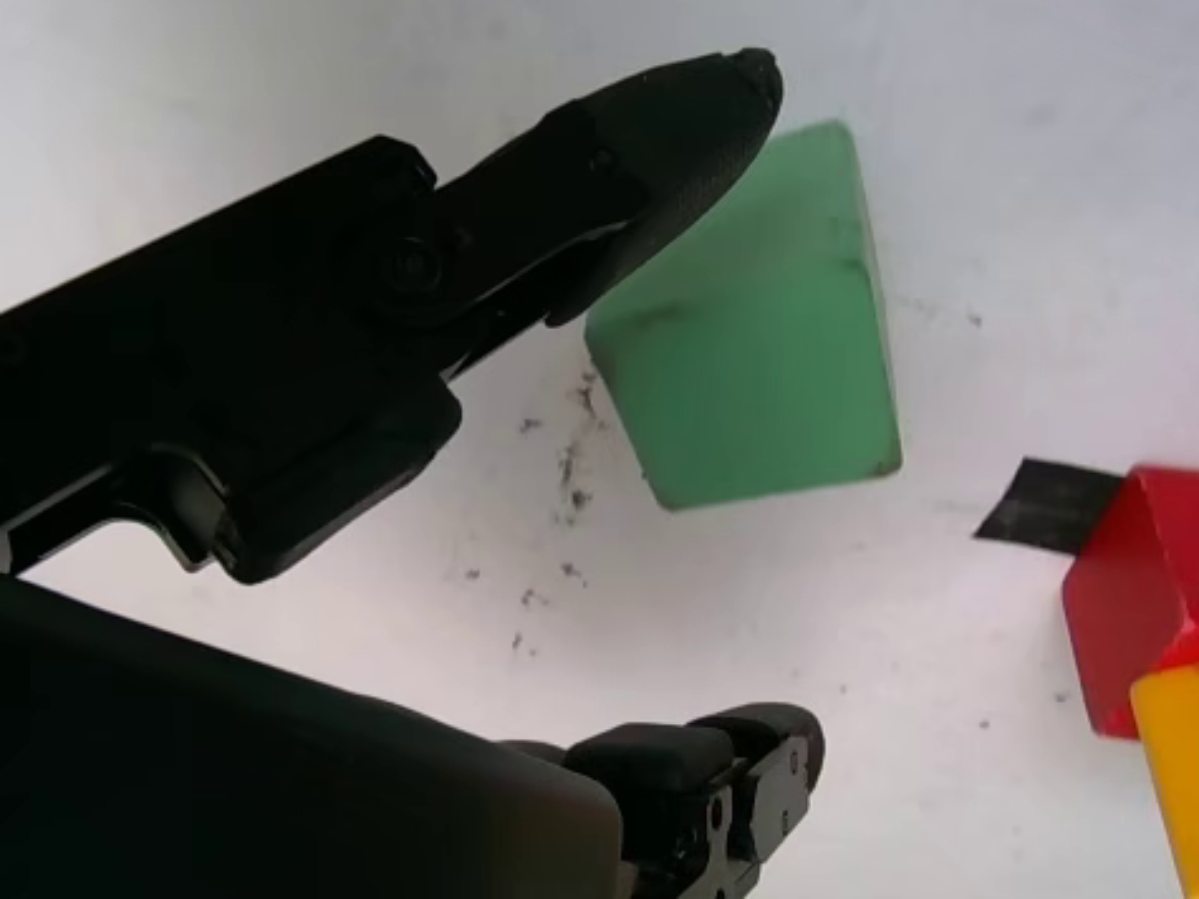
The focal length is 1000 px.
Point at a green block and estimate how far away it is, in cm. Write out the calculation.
Location: (743, 362)
Endpoints: (590, 343), (876, 296)
Apparent size = √((876 − 590)² + (343 − 296)²) = 290 px
Physical size ≈ 4.7 cm
Depth = focal length × physical size ÷ apparent size = 1000 × 4.7 ÷ 290 = 16.2 cm
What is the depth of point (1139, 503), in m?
0.223
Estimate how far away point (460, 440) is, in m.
0.262
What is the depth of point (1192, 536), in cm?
21.1
